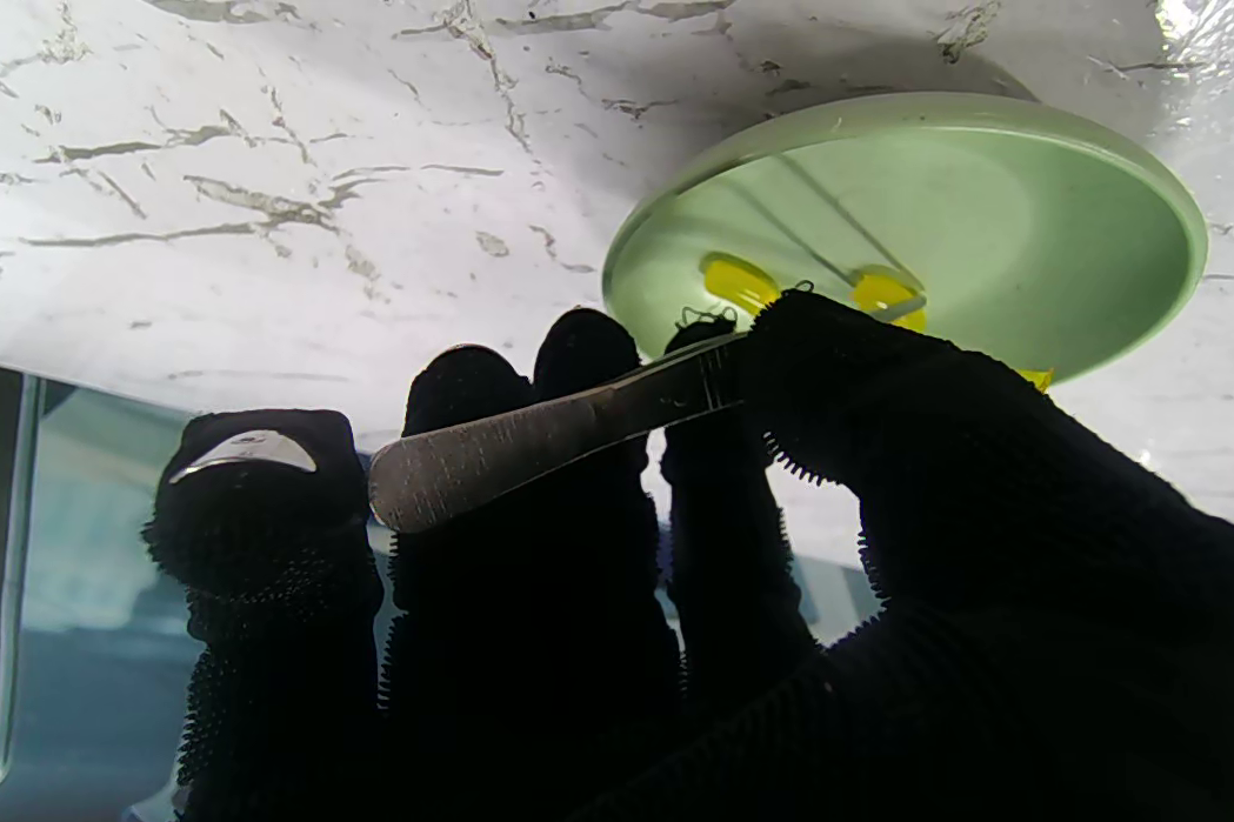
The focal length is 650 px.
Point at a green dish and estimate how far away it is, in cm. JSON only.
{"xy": [1021, 224], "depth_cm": 11.6}
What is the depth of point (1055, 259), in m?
0.12
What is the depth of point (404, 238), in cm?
15.9
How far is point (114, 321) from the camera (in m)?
0.24
